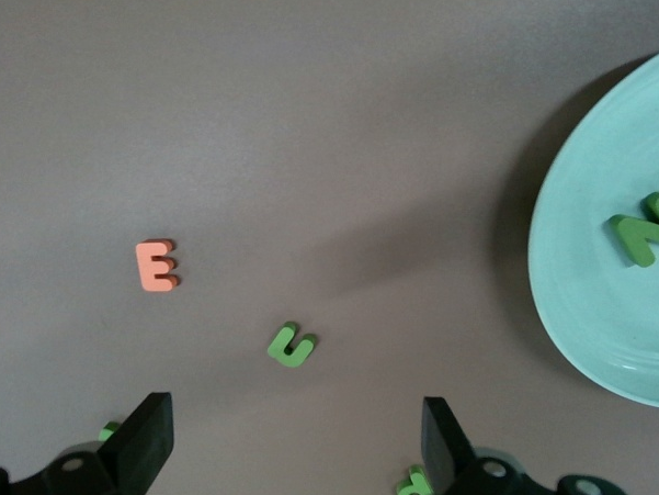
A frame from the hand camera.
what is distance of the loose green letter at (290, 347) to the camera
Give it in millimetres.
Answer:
275 mm
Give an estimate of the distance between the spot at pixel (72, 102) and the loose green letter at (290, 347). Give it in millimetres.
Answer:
196 mm
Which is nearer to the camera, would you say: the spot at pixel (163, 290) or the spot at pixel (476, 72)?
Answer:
the spot at pixel (476, 72)
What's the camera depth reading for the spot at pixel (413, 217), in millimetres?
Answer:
246 mm
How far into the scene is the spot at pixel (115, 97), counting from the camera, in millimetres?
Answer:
242 mm
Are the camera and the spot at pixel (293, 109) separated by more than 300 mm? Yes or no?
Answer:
no
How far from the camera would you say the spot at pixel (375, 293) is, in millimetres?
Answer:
261 mm
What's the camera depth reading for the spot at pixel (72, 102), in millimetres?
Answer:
245 mm
